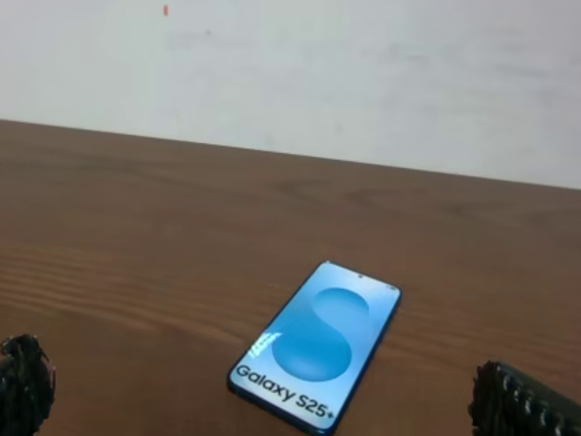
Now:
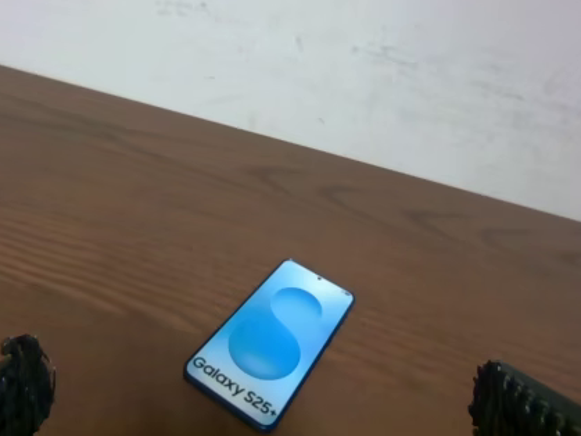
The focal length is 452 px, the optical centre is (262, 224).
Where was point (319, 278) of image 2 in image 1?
[361, 276]
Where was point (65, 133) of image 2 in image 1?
[88, 173]
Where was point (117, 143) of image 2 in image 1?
[138, 176]
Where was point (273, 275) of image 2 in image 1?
[311, 278]
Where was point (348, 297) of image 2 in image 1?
[395, 292]
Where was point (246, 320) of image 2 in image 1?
[287, 324]
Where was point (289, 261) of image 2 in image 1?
[326, 263]
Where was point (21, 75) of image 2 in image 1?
[42, 129]
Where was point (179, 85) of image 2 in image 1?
[194, 115]
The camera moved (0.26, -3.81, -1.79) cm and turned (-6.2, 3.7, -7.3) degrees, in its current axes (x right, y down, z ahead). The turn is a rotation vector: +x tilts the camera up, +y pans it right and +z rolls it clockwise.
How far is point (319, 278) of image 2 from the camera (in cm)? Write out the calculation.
Match in image 1: (361, 276)
Lens distortion: small
Without the rotation = (361, 276) rotated by (6.2, -3.7, 7.3) degrees = (326, 237)
Disparity in y = 237 - 278 = -41 px
Pixels from centre = 237 - 224 = 13 px
Depth = (focal length * move down - pixels from centre * move ahead) / disparity = (452 * (-3.81) - 13 * (-1.79)) / (-41) = (-1722.12 - (-23.27)) / (-41) = -1698.85 / (-41) = 41.4 cm
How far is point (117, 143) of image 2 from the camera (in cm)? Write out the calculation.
Match in image 1: (138, 176)
Lens distortion: small
Without the rotation = (138, 176) rotated by (6.2, -3.7, 7.3) degrees = (114, 106)
Disparity in y = 106 - 143 = -37 px
Pixels from centre = 106 - 224 = -118 px
Depth = (focal length * move down - pixels from centre * move ahead) / disparity = (452 * (-3.81) - (-118) * (-1.79)) / (-37) = (-1722.12 - 211.22) / (-37) = -1933.34 / (-37) = 52.3 cm
